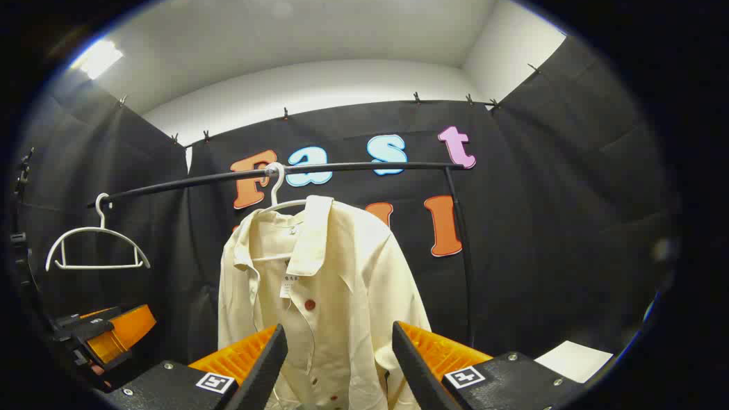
Given point <378, 313> and the rail at pixel <304, 169>, return the one closer to the camera.
Point <378, 313> is closer.
Find which of point <251, 95> and point <193, 160> lies farther from the camera.
That would be point <251, 95>.
Can you tell if point <344, 72> is more than 800 mm away from the camera?
Yep
Okay, point <274, 299> versus point <372, 345>: which one's closer to the camera?
Point <372, 345> is in front.
Camera-to-point <387, 329> range? In mm, please.
Its depth is about 246 mm.
How far is it from the rail at pixel <304, 169> over to point <387, 329>? In mm, please.
It comes to 358 mm.
Please give distance of point <344, 72> from point <372, 345>. In mm, please.
It's about 2336 mm.
